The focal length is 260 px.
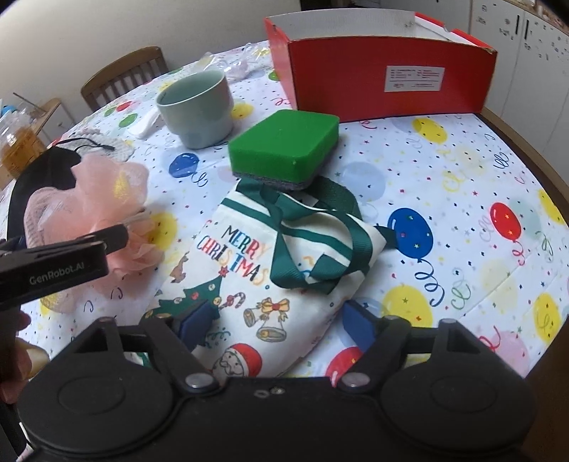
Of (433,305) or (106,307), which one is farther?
(106,307)

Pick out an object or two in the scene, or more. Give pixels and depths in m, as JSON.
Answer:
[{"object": "green sponge", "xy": [285, 149], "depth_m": 0.194}, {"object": "open red box", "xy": [384, 71], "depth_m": 0.217}, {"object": "balloon tablecloth", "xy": [462, 213], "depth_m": 0.193}]

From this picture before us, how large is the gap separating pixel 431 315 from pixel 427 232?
0.227 feet

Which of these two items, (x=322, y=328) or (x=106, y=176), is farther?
(x=106, y=176)

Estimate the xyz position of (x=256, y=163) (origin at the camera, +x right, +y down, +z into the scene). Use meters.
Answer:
(-0.018, -0.062, 0.201)

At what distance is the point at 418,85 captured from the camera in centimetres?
23.0

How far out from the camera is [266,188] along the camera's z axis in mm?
194

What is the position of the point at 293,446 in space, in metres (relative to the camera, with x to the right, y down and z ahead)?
(0.003, 0.037, 0.038)

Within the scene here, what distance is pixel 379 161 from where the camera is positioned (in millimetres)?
238

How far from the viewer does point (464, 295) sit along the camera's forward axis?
6.23 inches

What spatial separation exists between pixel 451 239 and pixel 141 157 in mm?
372

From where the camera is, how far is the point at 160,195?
10.36 inches

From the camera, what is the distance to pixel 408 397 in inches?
1.84

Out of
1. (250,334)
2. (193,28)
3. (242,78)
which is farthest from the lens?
(193,28)

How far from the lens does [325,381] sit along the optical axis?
0.186 ft

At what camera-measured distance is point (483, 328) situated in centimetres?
14.2

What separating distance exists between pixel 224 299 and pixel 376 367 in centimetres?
11.4

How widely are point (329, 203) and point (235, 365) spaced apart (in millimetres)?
138
